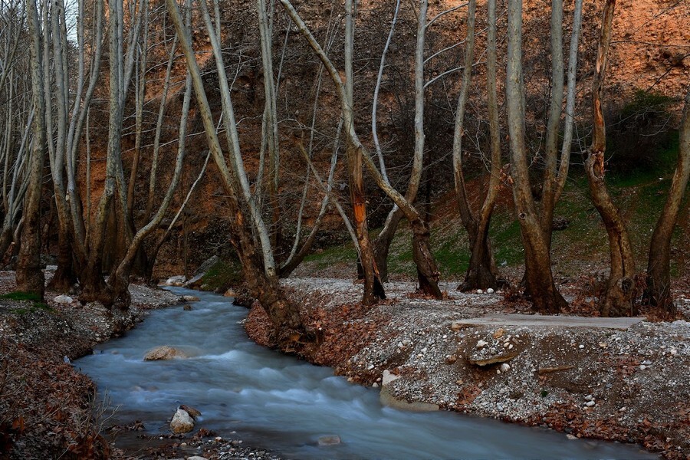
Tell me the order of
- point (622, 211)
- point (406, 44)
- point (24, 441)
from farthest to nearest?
point (406, 44), point (622, 211), point (24, 441)

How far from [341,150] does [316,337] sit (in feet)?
54.8

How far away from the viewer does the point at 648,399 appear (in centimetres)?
651

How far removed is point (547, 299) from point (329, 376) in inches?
157

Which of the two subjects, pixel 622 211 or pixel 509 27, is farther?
pixel 622 211

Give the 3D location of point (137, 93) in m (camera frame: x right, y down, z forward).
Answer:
(-6.36, -4.20, 17.92)

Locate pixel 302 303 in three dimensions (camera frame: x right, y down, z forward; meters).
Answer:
(-1.01, 1.74, 13.88)

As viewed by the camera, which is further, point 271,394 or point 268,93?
point 268,93

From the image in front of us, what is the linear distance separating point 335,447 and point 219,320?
358 inches

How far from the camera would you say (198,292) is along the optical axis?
23.7 m

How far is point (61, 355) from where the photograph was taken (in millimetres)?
9695

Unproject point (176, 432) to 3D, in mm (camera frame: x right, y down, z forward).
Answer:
(-1981, 2387, 6879)

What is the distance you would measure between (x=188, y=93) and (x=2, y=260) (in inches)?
543

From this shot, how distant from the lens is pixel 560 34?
442 inches

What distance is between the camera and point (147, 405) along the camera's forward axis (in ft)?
26.6

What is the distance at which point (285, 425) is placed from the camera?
759 cm

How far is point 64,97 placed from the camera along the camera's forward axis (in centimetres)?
1291

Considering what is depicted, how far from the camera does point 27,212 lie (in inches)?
462

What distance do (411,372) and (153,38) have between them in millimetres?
25857

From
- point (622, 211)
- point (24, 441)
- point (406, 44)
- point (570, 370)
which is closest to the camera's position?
point (24, 441)

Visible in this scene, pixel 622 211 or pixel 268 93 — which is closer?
pixel 268 93

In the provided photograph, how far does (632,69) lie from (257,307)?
2154 centimetres

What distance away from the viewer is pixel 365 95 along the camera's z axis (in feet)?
94.4
